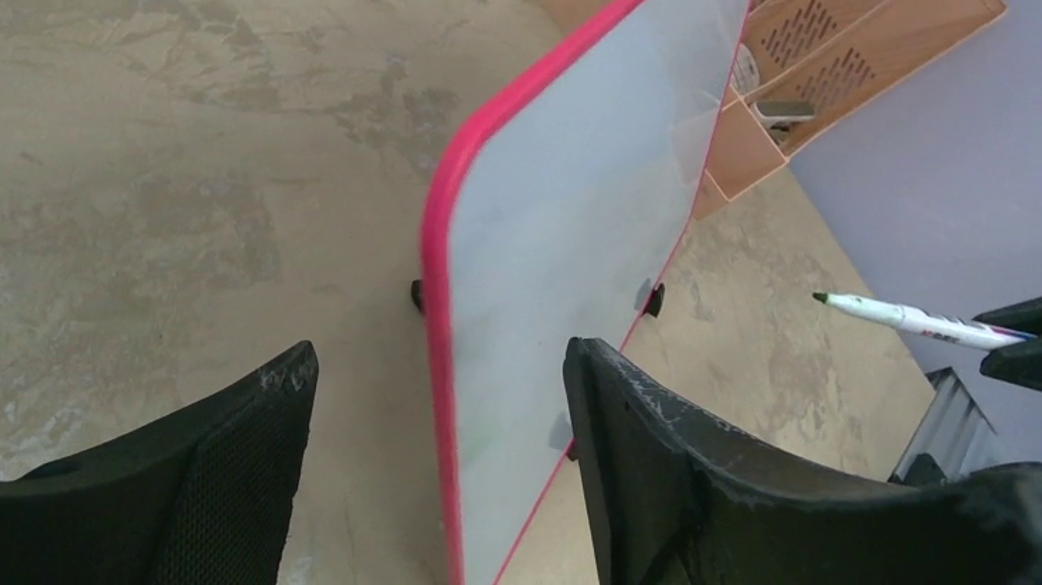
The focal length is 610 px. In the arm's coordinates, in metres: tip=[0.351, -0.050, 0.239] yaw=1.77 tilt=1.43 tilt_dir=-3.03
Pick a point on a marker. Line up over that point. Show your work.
Marker: pixel (966, 333)
Spot straight below the gripper: (248, 506)
Offset right in the image ≈ 0.202 m
Offset up in the image ≈ 0.039 m
Image right, in the arm's axes = (cos(yaw), sin(yaw)) = (cos(1.77), sin(1.77)) = (-0.198, 0.980)
Image up, in the arm's axes = (-sin(yaw), cos(yaw)) = (-0.980, -0.198)
Move = offset right × image right + offset up × image up = 0.202 × (-0.198, 0.980) + 0.039 × (-0.980, -0.198) = (-0.078, 0.190) m
Target = tip + move = (0.351, -0.050) + (-0.078, 0.190) = (0.273, 0.140) m
Length of the move = √((-0.078)² + 0.190²) = 0.205 m
Already lined up (within 0.02 m)? 0.205 ≥ 0.02, so no
